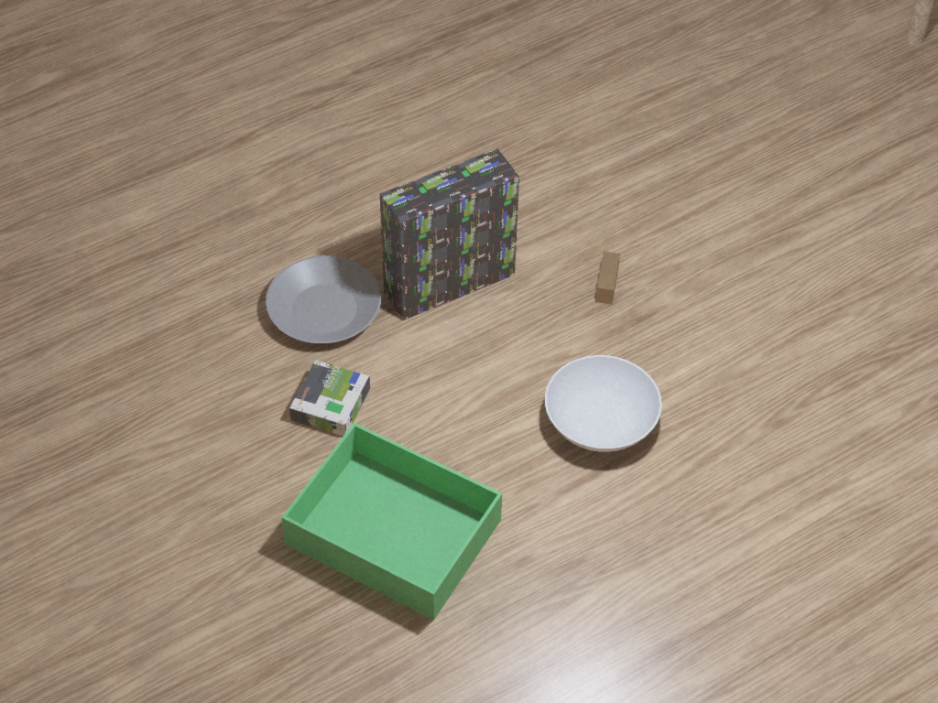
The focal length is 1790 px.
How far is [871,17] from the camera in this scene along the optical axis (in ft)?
9.321

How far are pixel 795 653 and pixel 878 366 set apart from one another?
1.520 ft

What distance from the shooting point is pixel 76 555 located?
220.1cm

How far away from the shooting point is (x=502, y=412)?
2.345 metres

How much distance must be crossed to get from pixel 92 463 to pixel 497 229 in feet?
2.016

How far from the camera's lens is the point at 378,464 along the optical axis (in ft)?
7.505

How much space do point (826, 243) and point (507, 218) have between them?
1.576 ft

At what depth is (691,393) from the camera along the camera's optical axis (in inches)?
93.26

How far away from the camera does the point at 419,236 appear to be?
7.630 ft

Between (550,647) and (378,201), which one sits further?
(378,201)

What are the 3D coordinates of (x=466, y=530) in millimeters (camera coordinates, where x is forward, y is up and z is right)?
(2227, -223, -3)

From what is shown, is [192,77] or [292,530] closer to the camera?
[292,530]

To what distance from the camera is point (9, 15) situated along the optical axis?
9.260 ft

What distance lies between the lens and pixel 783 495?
226.8 cm

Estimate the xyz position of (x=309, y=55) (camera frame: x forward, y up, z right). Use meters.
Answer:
(2.772, 0.459, -0.248)

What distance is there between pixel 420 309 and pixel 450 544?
37.6 centimetres

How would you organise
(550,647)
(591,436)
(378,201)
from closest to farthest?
1. (550,647)
2. (591,436)
3. (378,201)

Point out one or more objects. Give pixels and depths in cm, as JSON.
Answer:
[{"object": "box", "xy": [449, 233], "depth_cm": 235.3}, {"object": "plate", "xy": [323, 299], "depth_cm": 245.7}]
